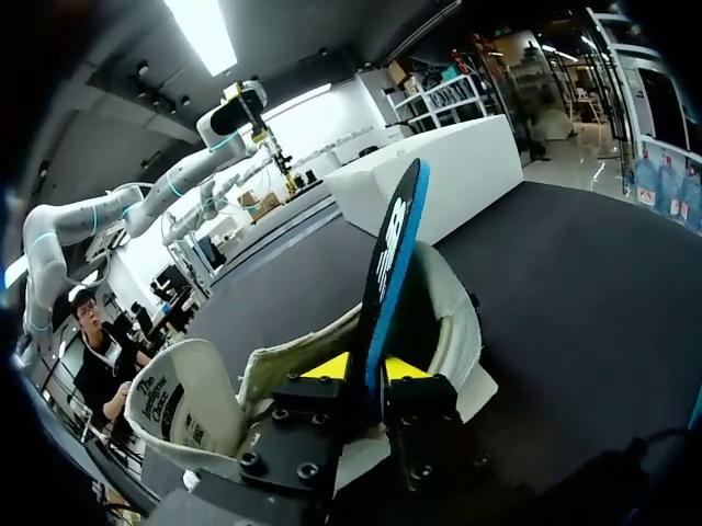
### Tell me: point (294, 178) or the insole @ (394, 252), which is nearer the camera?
the insole @ (394, 252)

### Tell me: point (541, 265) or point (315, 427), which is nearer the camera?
point (315, 427)

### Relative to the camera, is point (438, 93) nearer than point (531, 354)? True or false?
false

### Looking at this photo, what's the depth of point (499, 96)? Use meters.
1.951 m

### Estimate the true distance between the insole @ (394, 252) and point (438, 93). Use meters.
3.835 m

